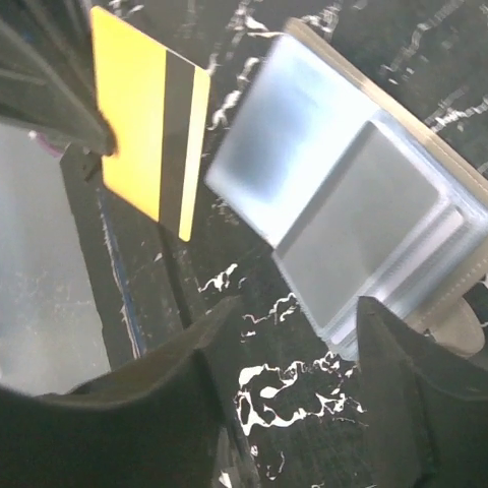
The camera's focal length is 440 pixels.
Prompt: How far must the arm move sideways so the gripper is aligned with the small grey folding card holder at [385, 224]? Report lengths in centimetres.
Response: 4.3 centimeters to the right

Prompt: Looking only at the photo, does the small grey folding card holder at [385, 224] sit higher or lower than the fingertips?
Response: Higher

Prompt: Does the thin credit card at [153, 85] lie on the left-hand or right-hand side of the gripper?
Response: Left

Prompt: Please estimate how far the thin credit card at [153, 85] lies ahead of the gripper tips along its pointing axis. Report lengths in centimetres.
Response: ~6.4 centimeters

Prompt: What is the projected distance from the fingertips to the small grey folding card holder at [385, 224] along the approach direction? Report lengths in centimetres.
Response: ~4.5 centimeters

